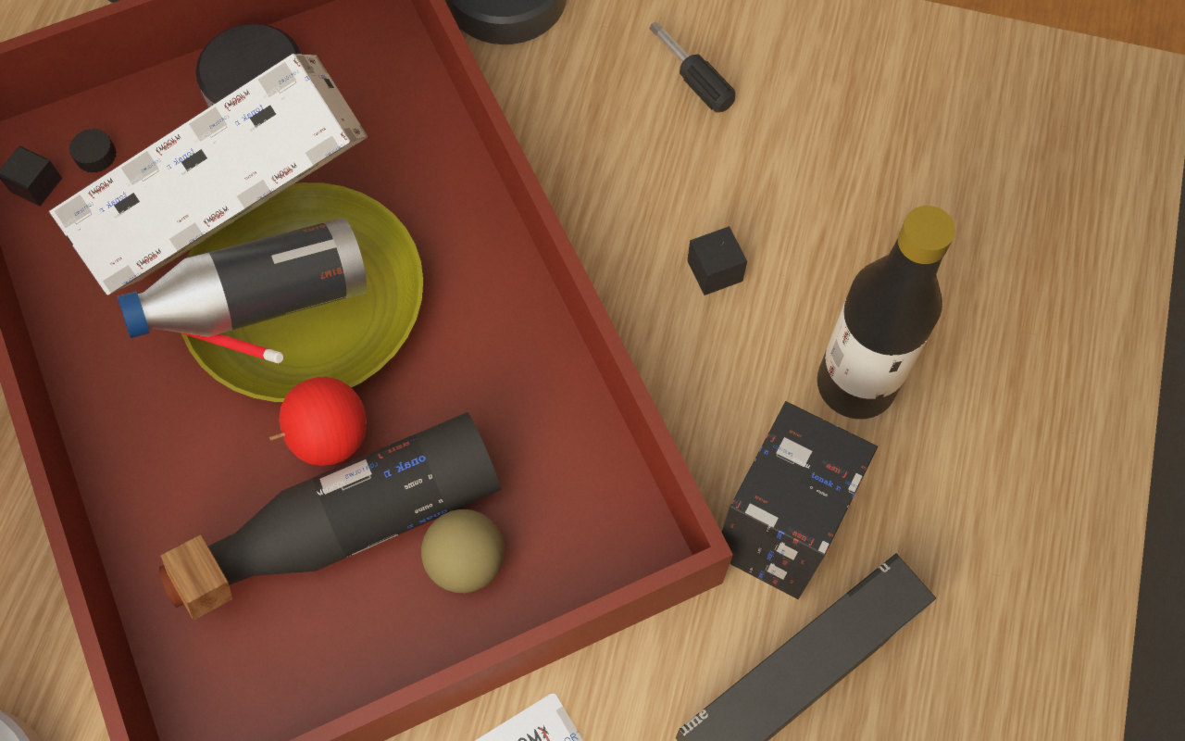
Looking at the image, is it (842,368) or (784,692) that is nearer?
(784,692)

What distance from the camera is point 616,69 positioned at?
1.090m

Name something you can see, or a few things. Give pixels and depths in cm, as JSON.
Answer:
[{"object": "bottle", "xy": [358, 505], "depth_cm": 87.5}, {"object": "box", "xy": [794, 498], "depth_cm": 81.9}]

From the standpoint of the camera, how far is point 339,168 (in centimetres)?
104.9

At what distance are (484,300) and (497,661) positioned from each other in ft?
0.979

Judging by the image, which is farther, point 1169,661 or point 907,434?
point 907,434

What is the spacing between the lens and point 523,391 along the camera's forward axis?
971 mm

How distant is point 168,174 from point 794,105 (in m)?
0.498

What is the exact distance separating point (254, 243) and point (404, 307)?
123 millimetres

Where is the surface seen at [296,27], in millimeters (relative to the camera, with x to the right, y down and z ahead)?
(-250, -290, 1104)

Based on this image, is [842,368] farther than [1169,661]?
Yes

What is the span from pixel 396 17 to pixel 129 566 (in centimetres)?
50.2

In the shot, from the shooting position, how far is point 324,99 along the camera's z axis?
2.936 ft

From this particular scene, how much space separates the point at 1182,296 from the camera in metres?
0.974

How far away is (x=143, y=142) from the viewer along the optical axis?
1059mm

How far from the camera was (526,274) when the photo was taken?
1010 mm

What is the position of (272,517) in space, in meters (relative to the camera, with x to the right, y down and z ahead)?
(-0.214, 0.098, 0.875)

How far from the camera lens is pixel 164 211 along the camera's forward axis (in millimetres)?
909
